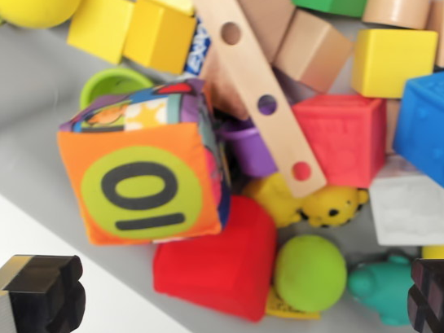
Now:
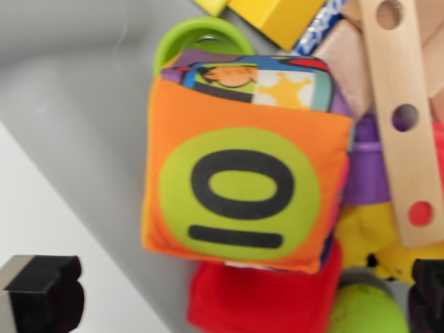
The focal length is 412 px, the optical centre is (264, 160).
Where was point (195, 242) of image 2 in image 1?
[124, 232]
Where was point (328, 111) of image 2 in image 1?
[179, 122]
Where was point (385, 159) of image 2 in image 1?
[262, 138]
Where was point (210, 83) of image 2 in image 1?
[92, 125]
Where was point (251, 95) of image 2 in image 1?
[123, 125]
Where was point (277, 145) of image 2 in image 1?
[152, 154]
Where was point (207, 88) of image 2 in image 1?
[91, 129]
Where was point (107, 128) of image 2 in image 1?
[61, 168]
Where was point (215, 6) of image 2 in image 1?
[115, 57]
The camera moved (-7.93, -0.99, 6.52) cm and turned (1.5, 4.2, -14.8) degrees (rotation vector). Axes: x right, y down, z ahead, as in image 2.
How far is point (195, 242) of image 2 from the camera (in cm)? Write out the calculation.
Same point in image 1: (124, 232)
Lens distortion: small
Corrected for the turn = (124, 232) rotated by (-1.5, -4.2, 14.8) degrees = (73, 202)
Parallax in x = 73 - 195 = -122 px
Pixels from centre = 73 - 264 = -191 px
Depth = (focal length · move right - pixels from centre · move ahead) / parallax = (412 · (-7.93) - (-191) · 6.52) / (-122) = (-3267.16 - (-1245.32)) / (-122) = -2021.84 / (-122) = 16.6 cm
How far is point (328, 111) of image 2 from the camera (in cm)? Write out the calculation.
Same point in image 1: (179, 122)
Lens distortion: small
Corrected for the turn = (179, 122) rotated by (-1.5, -4.2, 14.8) degrees = (159, 108)
Parallax in x = 159 - 328 = -169 px
Pixels from centre = 159 - 264 = -105 px
Depth = (focal length · move right - pixels from centre · move ahead) / parallax = (412 · (-7.93) - (-105) · 6.52) / (-169) = (-3267.16 - (-684.6)) / (-169) = -2582.56 / (-169) = 15.3 cm
